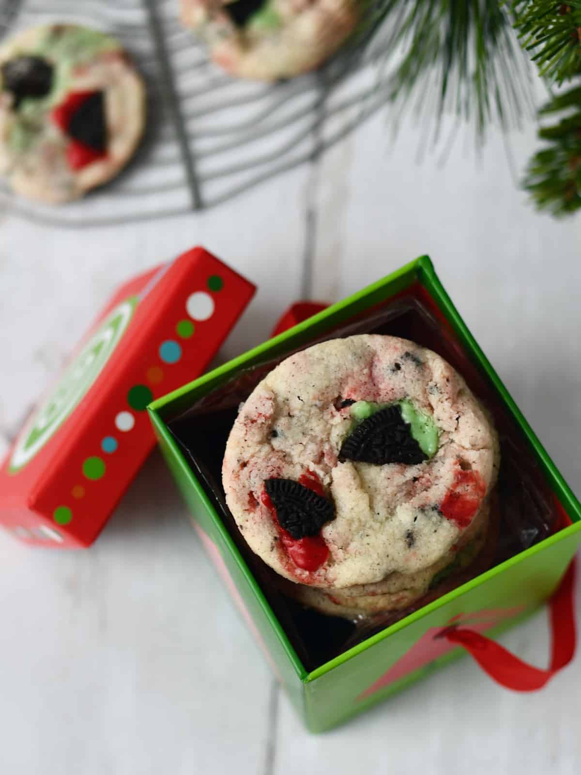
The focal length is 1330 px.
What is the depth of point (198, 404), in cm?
39.2
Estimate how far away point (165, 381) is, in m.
0.434
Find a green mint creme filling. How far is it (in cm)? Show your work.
Position in the image: (408, 416)
Edge pixels: (356, 401), (437, 436)
Size in pixels = √((437 - 356)² + (436 - 401)²) = 88 px
Actual size ≈ 2.5 cm
Depth = focal length × actual size / size in pixels = 1330 × 2.5 / 88 = 37.8 cm
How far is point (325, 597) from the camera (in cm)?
38.5
